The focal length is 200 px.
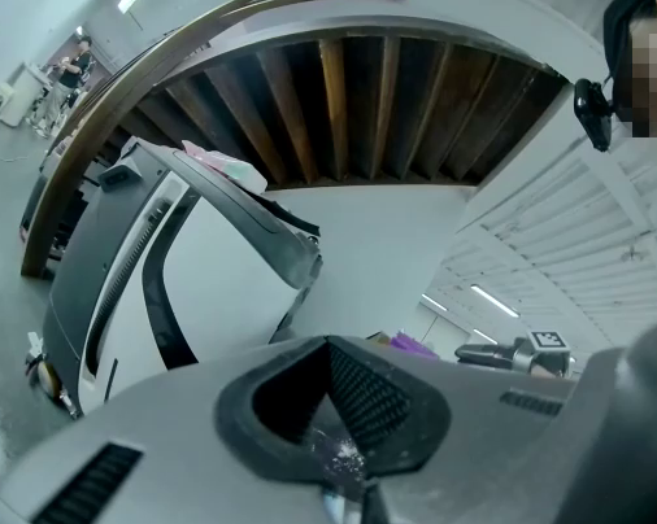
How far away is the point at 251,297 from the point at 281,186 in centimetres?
158.4

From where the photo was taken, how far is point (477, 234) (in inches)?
87.32

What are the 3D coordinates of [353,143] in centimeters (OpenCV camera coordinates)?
(19.2, -87.4, 127.8)

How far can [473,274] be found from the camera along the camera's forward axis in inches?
128.31

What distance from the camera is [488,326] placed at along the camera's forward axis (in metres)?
4.586

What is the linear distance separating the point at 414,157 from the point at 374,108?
2.413ft

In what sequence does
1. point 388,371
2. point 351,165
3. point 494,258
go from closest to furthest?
point 388,371, point 351,165, point 494,258

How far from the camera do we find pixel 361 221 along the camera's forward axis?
1661 millimetres

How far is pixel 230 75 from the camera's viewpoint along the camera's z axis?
0.665 m

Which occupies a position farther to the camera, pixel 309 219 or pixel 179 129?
pixel 309 219

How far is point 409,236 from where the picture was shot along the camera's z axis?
164.0 cm

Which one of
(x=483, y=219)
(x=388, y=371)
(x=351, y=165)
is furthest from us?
(x=483, y=219)

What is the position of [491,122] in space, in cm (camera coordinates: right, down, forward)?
(106.8, -86.9, 85.3)

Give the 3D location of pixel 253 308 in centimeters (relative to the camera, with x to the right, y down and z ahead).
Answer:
(-15.5, 9.8, 39.0)

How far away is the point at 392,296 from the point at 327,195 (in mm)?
1068

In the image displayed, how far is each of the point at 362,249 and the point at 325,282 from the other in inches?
16.75

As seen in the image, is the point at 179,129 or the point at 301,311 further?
the point at 301,311

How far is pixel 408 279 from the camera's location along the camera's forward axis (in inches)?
65.13

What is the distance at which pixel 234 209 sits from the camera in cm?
36.3

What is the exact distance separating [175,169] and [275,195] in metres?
1.475

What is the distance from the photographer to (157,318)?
0.309 meters

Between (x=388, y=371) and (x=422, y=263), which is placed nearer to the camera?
(x=388, y=371)

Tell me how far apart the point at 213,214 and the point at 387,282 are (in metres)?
1.532
